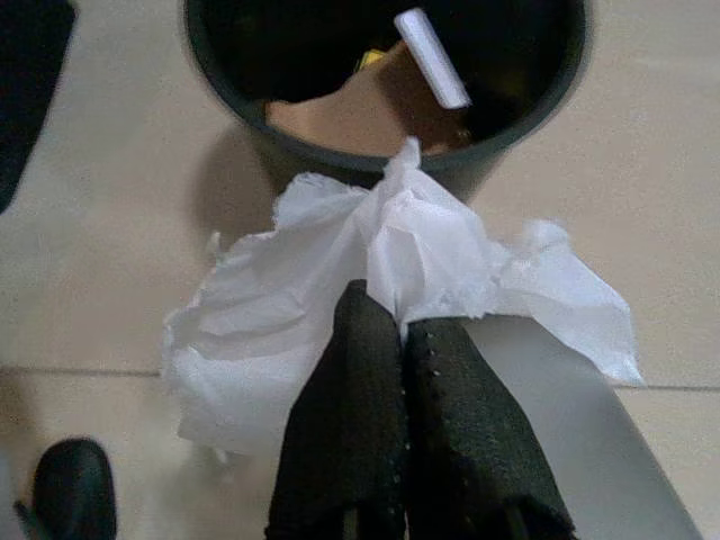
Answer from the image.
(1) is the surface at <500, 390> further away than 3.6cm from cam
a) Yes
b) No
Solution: a) Yes
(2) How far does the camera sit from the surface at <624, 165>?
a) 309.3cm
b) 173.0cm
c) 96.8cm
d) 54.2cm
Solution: d) 54.2cm
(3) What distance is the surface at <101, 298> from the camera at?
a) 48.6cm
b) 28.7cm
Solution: a) 48.6cm
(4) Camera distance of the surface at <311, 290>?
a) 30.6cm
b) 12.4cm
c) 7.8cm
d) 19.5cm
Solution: b) 12.4cm
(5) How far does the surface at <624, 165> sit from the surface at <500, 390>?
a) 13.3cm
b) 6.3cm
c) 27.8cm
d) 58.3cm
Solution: d) 58.3cm
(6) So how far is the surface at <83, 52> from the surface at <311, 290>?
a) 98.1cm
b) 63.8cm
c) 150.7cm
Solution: b) 63.8cm
